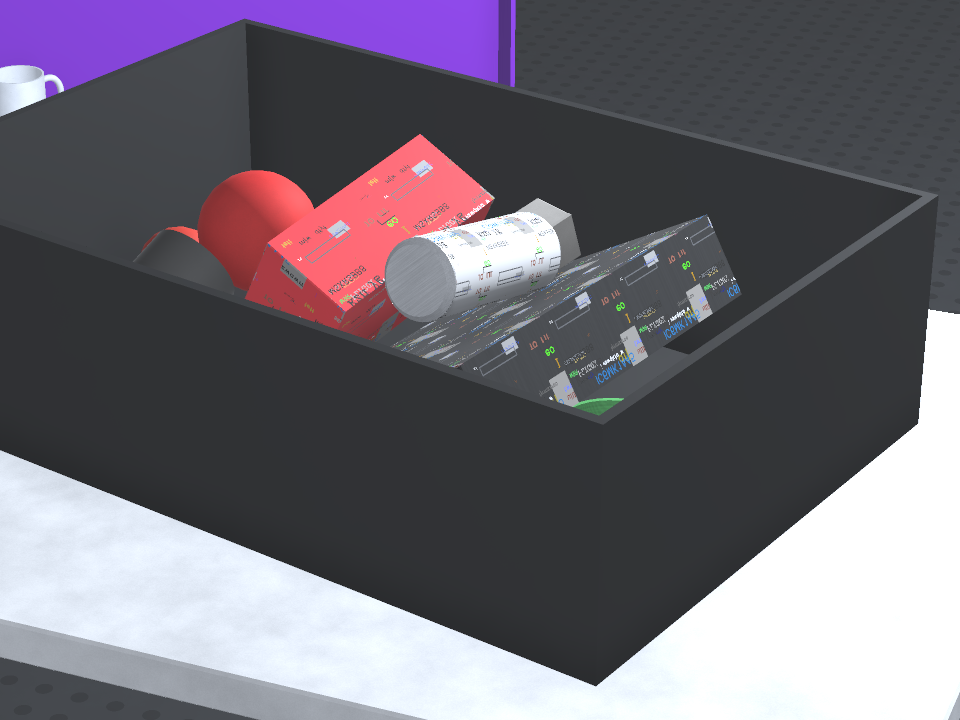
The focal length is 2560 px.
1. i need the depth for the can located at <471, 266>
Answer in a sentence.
It's about 1.58 meters away.
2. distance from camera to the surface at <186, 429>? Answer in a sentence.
The depth is 1.60 meters.
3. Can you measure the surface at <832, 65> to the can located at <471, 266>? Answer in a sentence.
I get 2.79 meters.
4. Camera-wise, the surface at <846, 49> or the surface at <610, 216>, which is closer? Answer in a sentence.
The surface at <610, 216> is closest.
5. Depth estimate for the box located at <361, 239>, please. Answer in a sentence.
The depth is 1.64 meters.
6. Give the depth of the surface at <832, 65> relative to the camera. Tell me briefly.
Maybe 4.28 meters.
